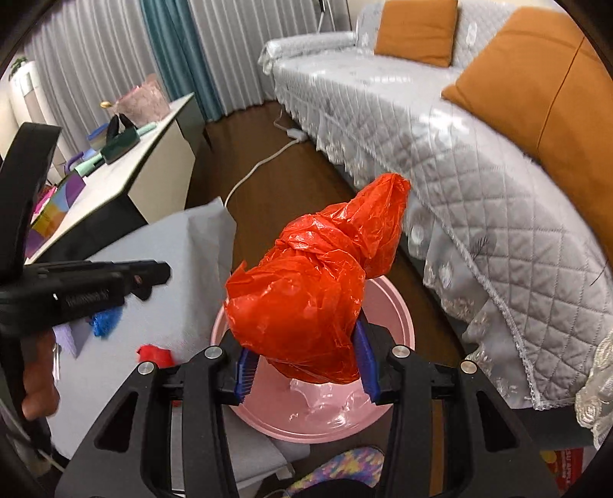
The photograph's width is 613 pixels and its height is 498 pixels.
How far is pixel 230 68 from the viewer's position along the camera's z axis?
1509mm

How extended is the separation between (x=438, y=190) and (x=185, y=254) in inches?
16.00

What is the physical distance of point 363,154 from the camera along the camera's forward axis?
0.529 metres

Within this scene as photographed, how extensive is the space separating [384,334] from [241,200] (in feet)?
2.983

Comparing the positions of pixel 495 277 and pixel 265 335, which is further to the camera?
pixel 495 277

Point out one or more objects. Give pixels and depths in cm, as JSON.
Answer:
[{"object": "pink bin", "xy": [402, 318], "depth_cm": 26.0}, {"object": "knotted red plastic bag", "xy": [312, 299], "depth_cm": 8.4}]

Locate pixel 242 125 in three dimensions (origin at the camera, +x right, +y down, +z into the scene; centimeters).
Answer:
(-48.5, -96.3, 155.9)

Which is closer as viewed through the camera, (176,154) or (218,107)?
(176,154)

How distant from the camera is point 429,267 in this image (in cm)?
38.7

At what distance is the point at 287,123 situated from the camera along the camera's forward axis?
1.374 metres

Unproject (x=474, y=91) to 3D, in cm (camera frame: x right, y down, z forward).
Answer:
(27.4, -26.1, 24.1)

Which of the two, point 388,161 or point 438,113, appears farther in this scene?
point 388,161

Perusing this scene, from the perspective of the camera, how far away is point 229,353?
81 millimetres

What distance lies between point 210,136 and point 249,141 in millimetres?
479

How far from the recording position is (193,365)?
6.8 centimetres

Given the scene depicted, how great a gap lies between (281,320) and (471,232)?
307 mm

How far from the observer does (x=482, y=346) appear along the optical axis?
0.291 metres

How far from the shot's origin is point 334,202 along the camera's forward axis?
815 millimetres
